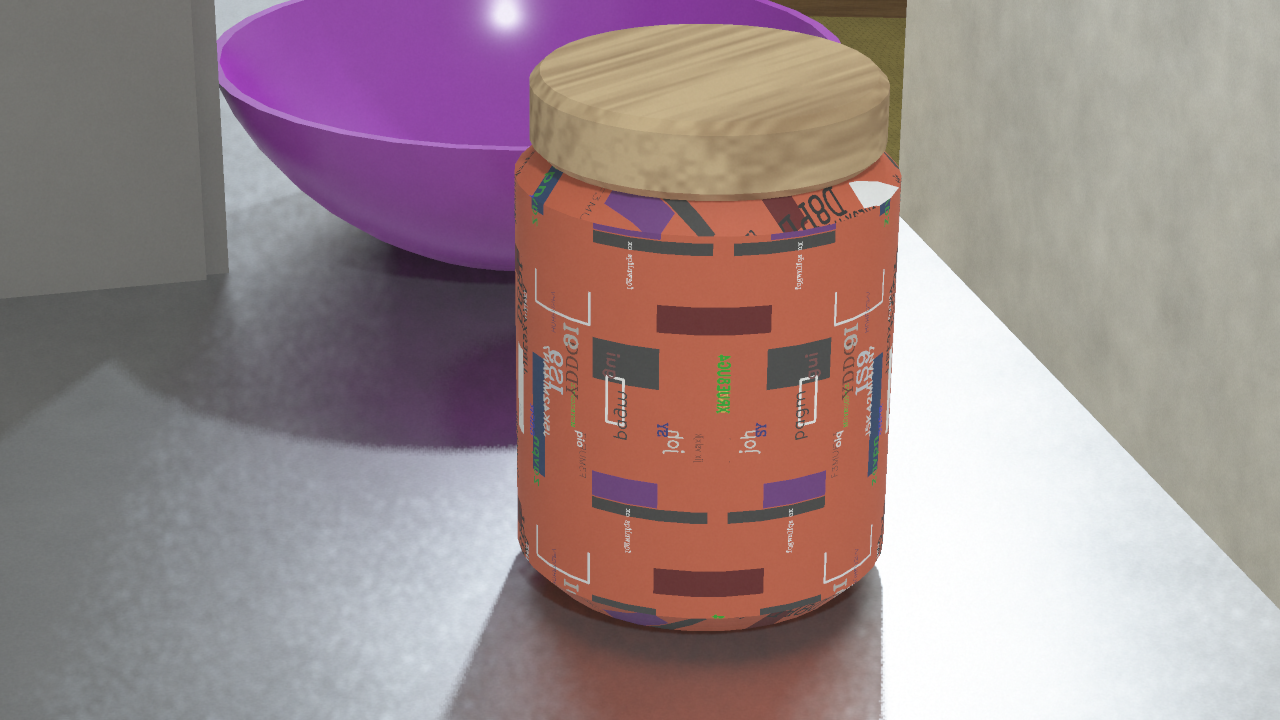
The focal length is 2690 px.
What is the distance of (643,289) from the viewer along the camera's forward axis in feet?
1.605

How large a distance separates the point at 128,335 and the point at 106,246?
1.37 inches

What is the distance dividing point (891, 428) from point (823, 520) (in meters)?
0.100

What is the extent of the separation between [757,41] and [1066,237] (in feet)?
2.545

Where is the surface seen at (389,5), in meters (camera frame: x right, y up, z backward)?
(-0.073, 0.103, -0.780)

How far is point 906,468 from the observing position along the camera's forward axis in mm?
591

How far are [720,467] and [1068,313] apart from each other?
2.659 ft

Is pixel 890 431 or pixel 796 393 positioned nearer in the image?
pixel 796 393

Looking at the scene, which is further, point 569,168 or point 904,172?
point 904,172

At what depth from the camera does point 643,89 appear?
498 mm

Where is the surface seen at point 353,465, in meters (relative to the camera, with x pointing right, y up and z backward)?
(-0.063, -0.023, -0.589)

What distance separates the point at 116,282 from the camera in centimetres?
68.6

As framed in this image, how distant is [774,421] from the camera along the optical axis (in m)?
0.499

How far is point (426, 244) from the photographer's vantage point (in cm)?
68.1

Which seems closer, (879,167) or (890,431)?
(879,167)

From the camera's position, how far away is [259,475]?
584 millimetres

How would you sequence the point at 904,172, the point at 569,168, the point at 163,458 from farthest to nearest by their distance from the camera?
the point at 904,172
the point at 163,458
the point at 569,168

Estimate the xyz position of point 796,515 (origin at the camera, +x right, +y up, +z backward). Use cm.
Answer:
(3.0, -2.9, -50.9)

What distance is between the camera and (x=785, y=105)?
1.605 ft

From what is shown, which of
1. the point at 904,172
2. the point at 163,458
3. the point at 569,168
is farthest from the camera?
the point at 904,172

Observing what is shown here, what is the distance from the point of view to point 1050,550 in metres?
0.554

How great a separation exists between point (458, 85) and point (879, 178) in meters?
0.299

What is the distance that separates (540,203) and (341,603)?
92 mm
